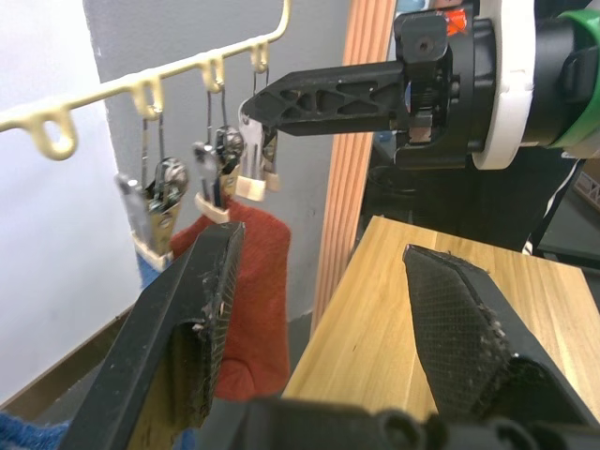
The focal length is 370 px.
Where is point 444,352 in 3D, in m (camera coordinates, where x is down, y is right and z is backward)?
(0.027, 0.031, -0.077)

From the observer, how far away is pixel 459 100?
0.134 m

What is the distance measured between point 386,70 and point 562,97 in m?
0.062

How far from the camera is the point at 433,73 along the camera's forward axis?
5.28 inches

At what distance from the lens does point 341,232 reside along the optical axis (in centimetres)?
51.8

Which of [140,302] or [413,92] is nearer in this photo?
[140,302]

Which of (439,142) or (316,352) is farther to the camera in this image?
(316,352)

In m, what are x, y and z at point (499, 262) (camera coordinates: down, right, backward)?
(0.052, 0.284, -0.511)

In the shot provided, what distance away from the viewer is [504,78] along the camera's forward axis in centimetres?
12.5

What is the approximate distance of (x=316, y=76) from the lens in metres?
0.148

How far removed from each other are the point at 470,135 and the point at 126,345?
0.453ft

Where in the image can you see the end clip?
[264, 167]

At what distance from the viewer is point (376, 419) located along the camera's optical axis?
4.5 centimetres

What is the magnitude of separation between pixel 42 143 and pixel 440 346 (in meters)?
0.135

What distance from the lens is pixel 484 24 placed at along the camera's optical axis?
130 mm

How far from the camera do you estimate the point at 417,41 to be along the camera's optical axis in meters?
0.129

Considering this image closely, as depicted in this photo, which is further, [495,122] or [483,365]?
[495,122]

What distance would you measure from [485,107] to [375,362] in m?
0.294
